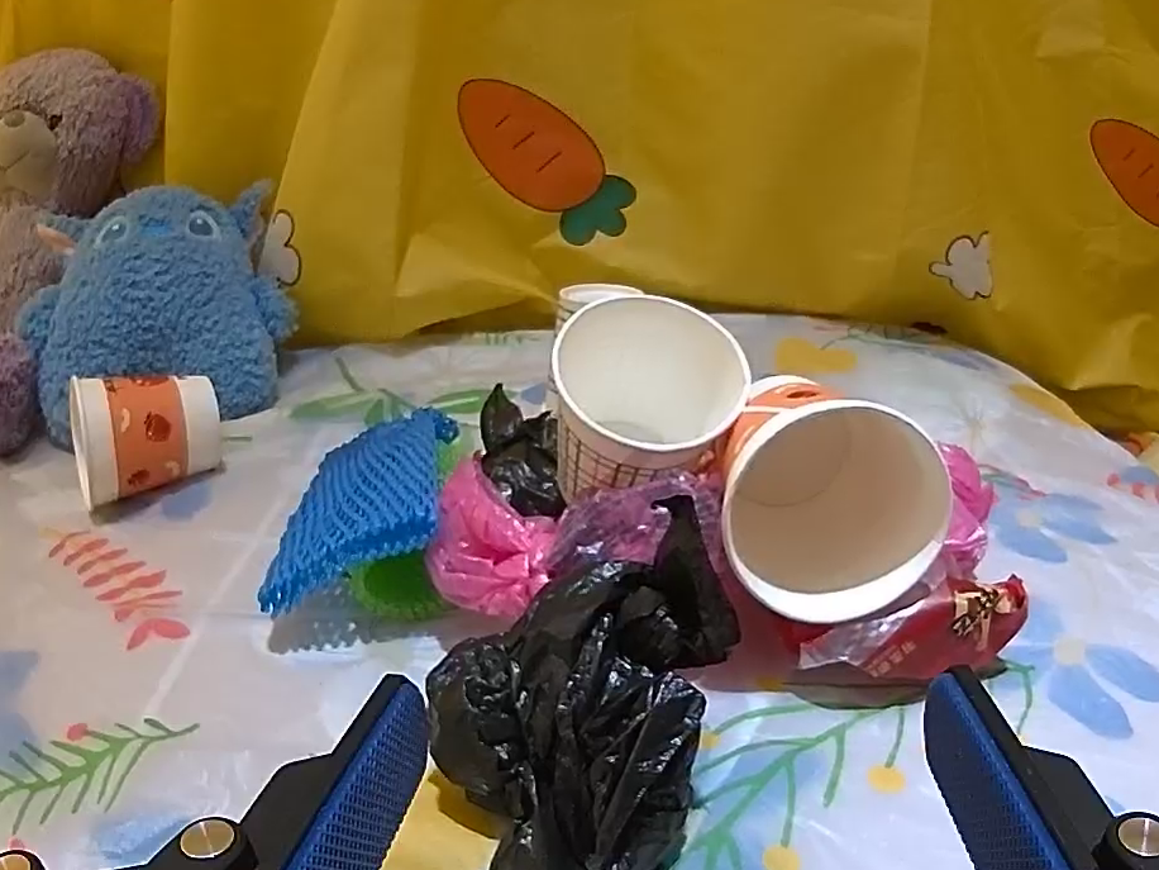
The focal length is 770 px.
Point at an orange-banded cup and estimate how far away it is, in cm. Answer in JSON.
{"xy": [836, 505], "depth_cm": 24.6}
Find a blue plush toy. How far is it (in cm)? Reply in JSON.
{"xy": [162, 294], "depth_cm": 39.5}
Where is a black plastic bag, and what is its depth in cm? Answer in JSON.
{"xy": [562, 722], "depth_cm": 17.6}
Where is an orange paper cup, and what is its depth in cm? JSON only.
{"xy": [141, 431], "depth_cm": 32.0}
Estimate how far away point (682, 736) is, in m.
0.169
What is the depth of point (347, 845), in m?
0.082
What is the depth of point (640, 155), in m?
0.566
